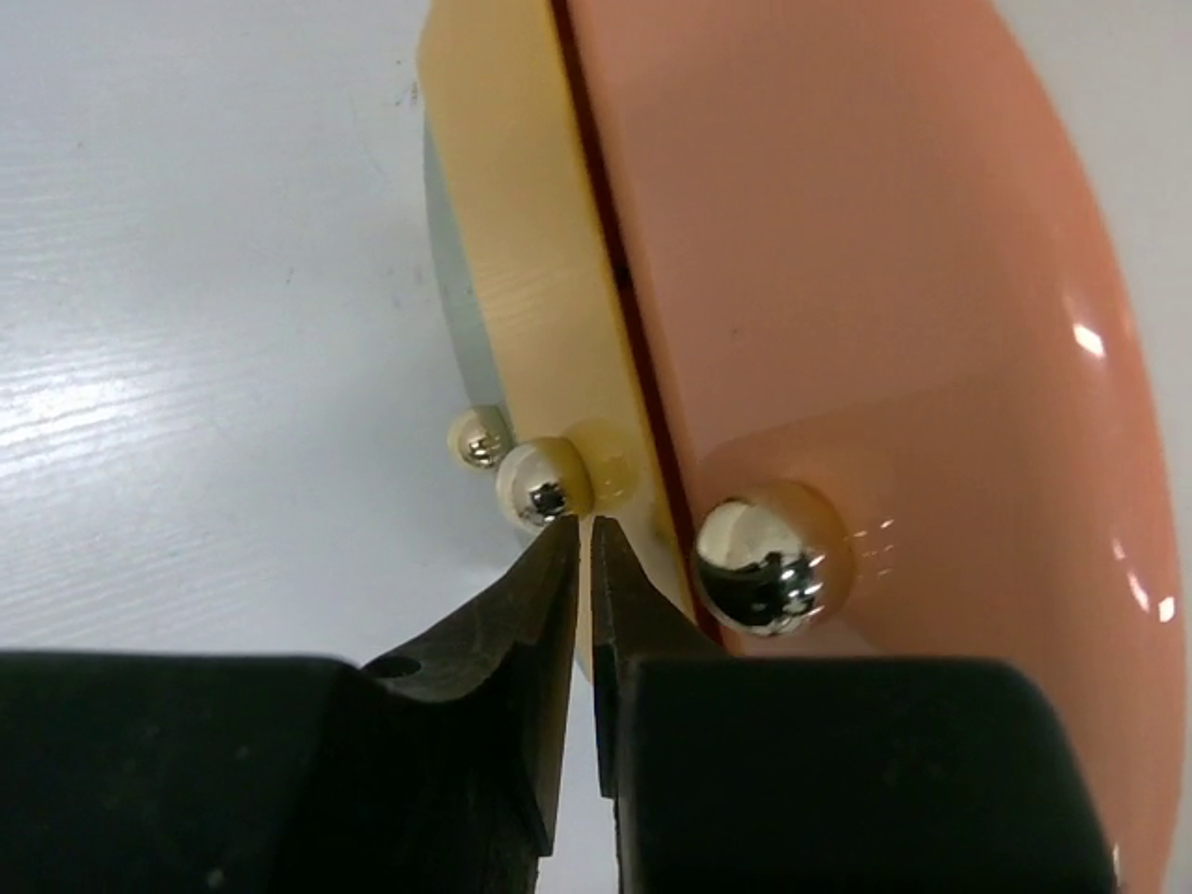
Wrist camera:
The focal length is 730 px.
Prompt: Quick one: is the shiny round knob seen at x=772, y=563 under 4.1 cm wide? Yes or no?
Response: yes

